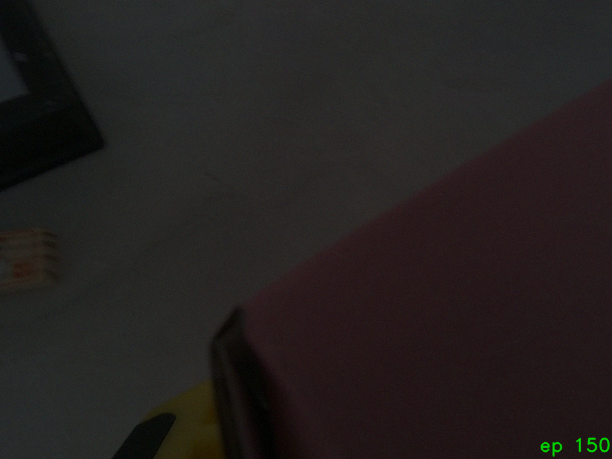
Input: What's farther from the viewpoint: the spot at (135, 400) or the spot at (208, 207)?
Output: spot at (208, 207)
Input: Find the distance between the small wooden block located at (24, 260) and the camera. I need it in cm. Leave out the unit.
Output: 18.5
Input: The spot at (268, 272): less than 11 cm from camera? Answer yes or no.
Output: no
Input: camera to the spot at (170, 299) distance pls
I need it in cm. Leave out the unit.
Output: 20.2
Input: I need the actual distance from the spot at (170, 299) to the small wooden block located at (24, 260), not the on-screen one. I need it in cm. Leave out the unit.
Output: 7.3
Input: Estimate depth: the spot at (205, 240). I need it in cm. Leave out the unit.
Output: 21.4
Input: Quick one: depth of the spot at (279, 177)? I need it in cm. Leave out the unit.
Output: 23.2
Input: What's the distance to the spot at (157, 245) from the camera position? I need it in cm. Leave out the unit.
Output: 21.0
